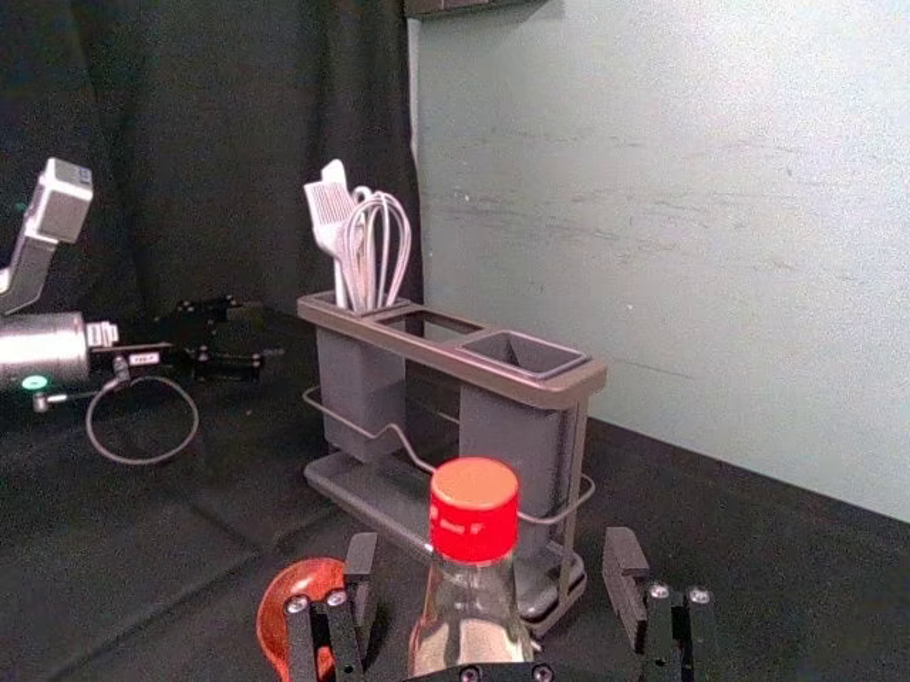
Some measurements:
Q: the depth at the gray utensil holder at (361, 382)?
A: around 405 millimeters
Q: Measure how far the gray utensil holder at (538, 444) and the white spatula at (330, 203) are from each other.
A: around 223 millimeters
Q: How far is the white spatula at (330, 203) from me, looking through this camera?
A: around 397 millimeters
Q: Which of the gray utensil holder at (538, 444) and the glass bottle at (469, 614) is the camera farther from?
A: the gray utensil holder
